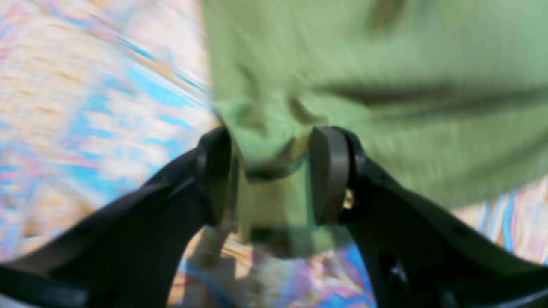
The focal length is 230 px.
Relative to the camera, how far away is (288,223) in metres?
0.137

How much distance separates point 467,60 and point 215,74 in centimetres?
16.0

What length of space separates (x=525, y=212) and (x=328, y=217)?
0.125 m

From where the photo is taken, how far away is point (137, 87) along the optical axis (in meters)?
0.164

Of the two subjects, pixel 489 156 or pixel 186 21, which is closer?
pixel 489 156

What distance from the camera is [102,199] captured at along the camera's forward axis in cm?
15.7

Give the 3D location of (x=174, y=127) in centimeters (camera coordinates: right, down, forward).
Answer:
(-7.1, -1.9, 15.8)

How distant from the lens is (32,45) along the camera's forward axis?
0.179 metres

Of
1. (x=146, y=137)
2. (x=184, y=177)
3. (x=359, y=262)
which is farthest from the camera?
(x=146, y=137)

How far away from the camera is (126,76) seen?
16.6 centimetres

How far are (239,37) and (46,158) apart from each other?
0.539 feet

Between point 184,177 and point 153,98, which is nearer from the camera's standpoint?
point 184,177

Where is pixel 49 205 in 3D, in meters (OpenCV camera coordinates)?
(-0.160, 0.034, 0.160)

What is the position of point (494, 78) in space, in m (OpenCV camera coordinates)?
(0.129, -0.047, 0.137)

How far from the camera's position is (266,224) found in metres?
0.138

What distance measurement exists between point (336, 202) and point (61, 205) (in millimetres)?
188

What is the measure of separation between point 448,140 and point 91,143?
23.3 cm

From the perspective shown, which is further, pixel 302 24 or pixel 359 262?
pixel 302 24

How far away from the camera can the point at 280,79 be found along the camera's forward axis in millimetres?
146

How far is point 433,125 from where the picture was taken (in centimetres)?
13.5

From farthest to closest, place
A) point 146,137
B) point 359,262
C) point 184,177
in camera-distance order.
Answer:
point 146,137, point 359,262, point 184,177

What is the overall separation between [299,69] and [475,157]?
0.118 metres

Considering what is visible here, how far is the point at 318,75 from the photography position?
140 millimetres
